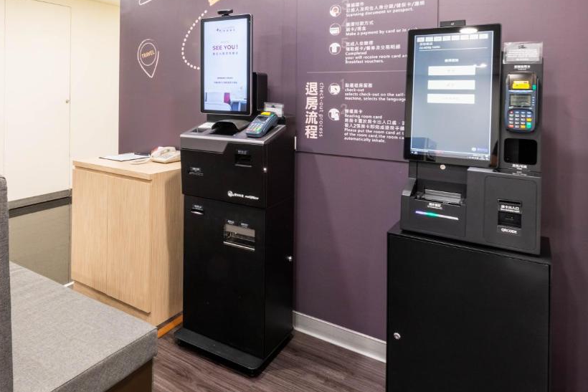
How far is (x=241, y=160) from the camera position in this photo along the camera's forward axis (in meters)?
2.30

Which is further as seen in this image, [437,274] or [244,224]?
[244,224]

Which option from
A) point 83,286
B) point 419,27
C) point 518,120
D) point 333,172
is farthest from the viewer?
point 83,286

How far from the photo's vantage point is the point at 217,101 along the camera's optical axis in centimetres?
259

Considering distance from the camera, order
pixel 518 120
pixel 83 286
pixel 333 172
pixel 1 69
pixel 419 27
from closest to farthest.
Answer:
pixel 518 120, pixel 419 27, pixel 333 172, pixel 83 286, pixel 1 69

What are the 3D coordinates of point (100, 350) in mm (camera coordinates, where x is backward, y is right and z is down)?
(-1483, -647, 517)

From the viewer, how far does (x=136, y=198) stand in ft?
8.79

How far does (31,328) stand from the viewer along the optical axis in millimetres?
1603

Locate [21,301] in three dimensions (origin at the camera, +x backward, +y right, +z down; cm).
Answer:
(-177, -108, 42)

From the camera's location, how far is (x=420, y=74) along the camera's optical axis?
5.71ft

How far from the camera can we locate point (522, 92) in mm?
1489

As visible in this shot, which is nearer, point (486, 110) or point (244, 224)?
point (486, 110)

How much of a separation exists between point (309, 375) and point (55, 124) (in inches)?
214

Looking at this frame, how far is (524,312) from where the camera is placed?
5.01 feet

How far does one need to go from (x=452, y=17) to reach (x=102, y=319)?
2.05 metres

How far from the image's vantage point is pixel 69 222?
519 cm

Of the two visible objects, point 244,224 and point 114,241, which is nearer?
point 244,224

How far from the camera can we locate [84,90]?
637 cm

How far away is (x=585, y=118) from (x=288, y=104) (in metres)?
1.59

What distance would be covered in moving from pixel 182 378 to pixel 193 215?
875 millimetres

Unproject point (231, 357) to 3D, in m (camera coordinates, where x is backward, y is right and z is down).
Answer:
(-2.39, -0.34, 0.88)

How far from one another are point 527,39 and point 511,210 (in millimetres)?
850

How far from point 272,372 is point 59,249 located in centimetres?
291
